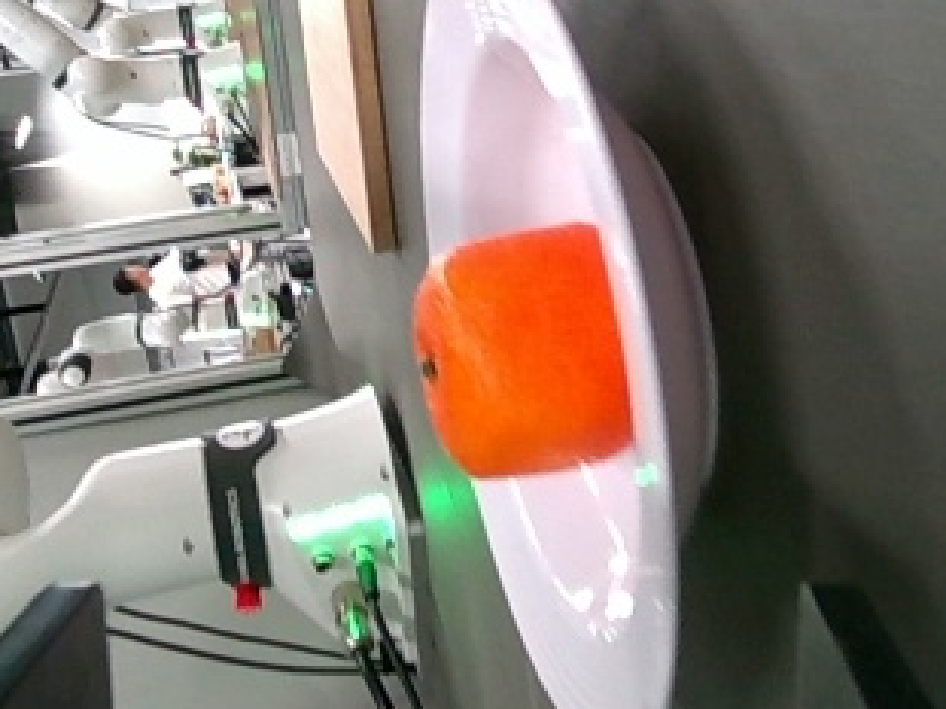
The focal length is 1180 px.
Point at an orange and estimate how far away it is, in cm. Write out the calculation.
Position in the image: (527, 351)
Edges: (501, 236), (541, 473)
Size in pixels = √((541 − 501)² + (473 − 236)²) = 240 px
Actual size ≈ 6.1 cm
Depth = focal length × actual size ÷ size in pixels = 1180 × 6.1 ÷ 240 = 30.0 cm
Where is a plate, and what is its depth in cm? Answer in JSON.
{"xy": [561, 83], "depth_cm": 24.3}
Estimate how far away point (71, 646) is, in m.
0.141
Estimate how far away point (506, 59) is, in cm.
32.4
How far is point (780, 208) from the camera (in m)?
0.230
